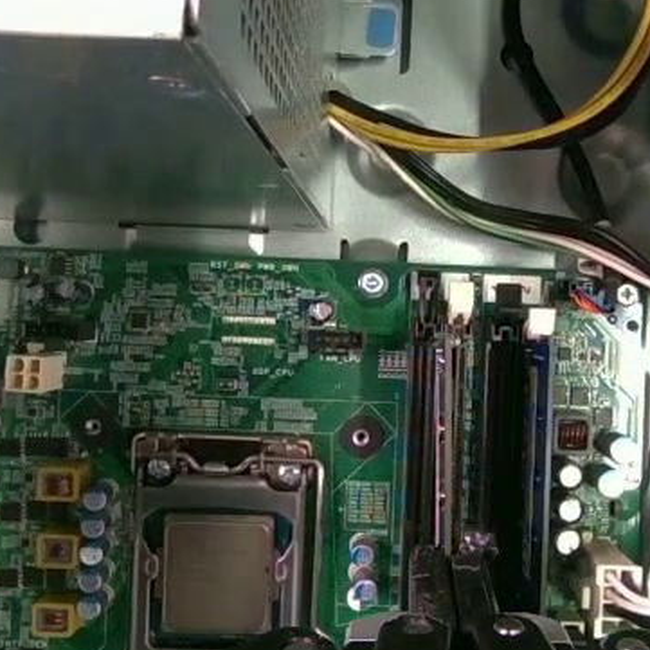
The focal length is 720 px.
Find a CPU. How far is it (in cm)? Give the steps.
Pixel: (218, 575)
Edges: (217, 514), (217, 638)
Size in pixels = 638 - 514 = 124 px
Actual size: about 3.4 cm
Depth = focal length * actual size / size in pixels = 720 * 3.4 / 124 = 19.7 cm
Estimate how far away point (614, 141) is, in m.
0.217
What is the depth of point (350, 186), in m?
0.214
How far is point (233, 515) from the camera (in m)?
0.196
